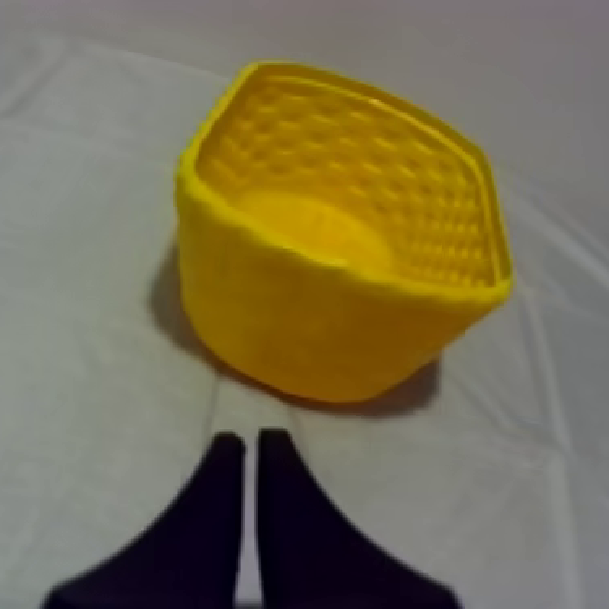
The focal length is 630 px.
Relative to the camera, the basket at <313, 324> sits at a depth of 29 cm.
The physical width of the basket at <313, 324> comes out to 16 cm.
